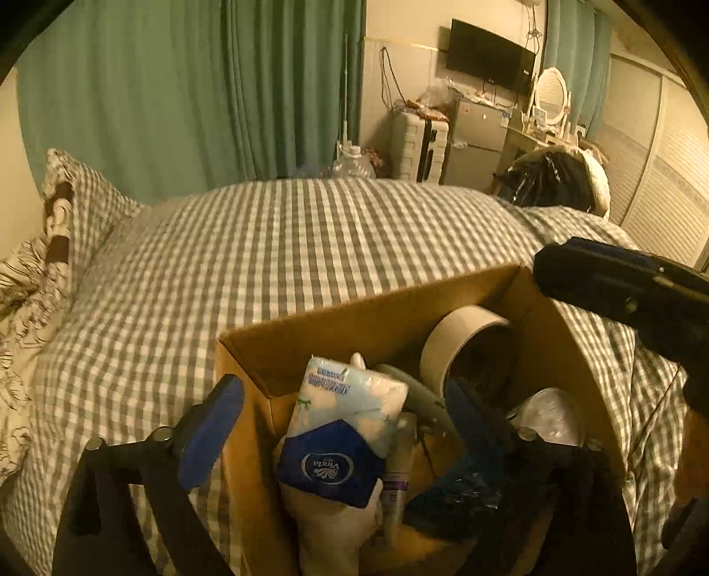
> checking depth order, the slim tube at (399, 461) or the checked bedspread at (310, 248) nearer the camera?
the slim tube
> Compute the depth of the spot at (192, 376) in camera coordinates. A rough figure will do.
0.22 meters
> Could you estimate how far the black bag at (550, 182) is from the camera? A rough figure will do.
0.88 meters
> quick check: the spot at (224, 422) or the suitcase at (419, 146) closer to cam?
the spot at (224, 422)
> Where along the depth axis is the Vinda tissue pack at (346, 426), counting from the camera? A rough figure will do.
0.12 meters
